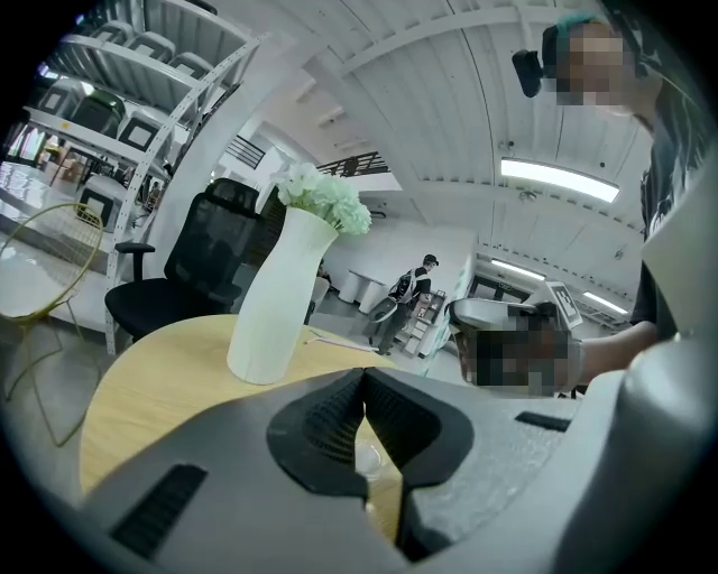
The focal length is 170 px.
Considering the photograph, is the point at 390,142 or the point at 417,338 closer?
the point at 390,142

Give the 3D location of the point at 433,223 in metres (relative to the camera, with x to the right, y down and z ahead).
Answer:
(1.662, -1.421, 3.547)

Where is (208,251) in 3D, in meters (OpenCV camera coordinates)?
(-0.873, -0.198, 0.772)

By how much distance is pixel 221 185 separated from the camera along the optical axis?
2.426ft

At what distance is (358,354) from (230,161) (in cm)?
721.8

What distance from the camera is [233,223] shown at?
0.832m

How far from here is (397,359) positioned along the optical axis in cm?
269.6

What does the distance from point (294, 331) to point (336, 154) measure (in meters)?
8.780

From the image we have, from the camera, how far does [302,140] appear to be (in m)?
5.327

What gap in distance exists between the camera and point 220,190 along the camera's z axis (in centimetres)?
74.6

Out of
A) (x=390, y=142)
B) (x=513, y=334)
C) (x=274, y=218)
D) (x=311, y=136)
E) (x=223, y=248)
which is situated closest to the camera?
(x=513, y=334)

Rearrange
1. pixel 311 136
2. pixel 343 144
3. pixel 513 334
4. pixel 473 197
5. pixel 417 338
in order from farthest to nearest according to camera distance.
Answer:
pixel 343 144
pixel 311 136
pixel 417 338
pixel 473 197
pixel 513 334

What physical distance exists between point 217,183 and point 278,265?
1.067 meters

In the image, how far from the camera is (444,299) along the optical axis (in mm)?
3120

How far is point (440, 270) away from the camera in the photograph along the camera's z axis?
3.307 metres

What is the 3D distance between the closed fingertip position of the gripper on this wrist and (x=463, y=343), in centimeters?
14.8

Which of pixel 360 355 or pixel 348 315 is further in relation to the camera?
pixel 348 315

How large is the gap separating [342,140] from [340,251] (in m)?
5.385

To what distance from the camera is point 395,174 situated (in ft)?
7.739

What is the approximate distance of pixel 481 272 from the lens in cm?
479.1

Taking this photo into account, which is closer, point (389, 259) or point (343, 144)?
point (389, 259)

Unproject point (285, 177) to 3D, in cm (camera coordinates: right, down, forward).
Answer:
(-8.8, -12.7, 17.0)

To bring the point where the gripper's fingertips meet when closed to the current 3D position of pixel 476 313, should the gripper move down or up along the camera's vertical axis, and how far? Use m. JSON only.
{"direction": "up", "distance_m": 0.024}

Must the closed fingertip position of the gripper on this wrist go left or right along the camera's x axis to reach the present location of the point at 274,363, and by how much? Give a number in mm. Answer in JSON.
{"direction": "left", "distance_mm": 124}

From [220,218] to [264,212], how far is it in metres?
2.423

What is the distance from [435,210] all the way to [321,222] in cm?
371.0

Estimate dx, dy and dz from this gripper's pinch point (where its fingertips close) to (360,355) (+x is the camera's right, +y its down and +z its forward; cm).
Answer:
(-0.7, 14.5, 35.1)
